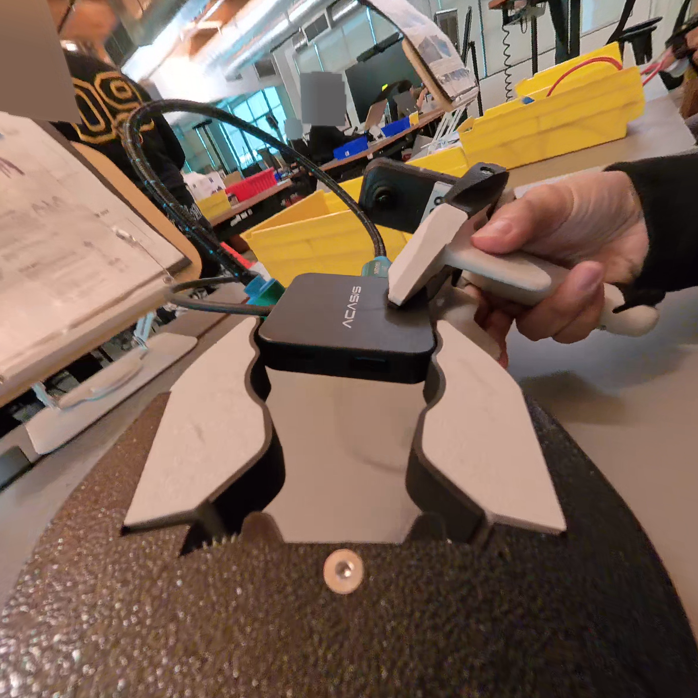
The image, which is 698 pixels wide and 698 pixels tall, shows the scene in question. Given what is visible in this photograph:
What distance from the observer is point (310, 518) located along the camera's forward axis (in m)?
0.194

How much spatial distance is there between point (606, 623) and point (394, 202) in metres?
0.245

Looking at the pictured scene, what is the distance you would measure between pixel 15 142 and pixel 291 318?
20.14 inches

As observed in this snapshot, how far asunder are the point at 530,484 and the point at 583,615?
0.021 meters

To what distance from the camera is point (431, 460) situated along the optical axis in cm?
7.1

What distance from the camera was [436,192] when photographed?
231 millimetres

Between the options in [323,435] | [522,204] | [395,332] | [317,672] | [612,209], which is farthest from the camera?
[323,435]

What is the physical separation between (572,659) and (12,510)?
45.2cm

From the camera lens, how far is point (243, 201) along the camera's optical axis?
2.148 m

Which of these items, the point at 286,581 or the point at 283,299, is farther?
the point at 283,299

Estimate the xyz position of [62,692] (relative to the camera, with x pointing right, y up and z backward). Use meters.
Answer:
(-0.034, -0.041, -0.038)

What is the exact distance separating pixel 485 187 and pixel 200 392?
0.513ft

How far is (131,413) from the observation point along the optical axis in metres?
0.383

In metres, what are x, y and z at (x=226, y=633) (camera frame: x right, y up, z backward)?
(-0.016, -0.038, -0.043)

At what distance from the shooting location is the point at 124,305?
0.370 m

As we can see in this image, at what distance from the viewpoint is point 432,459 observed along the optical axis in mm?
71

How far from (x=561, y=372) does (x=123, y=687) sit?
244mm

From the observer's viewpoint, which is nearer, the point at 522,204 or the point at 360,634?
the point at 360,634

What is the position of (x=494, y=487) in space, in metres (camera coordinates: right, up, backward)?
(0.029, -0.027, -0.065)

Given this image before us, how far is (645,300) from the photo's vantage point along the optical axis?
0.174 metres

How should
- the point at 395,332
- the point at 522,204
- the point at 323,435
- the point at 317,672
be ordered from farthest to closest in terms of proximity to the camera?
the point at 323,435 > the point at 522,204 > the point at 395,332 > the point at 317,672

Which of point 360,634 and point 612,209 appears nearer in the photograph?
point 360,634

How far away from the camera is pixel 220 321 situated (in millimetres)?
537
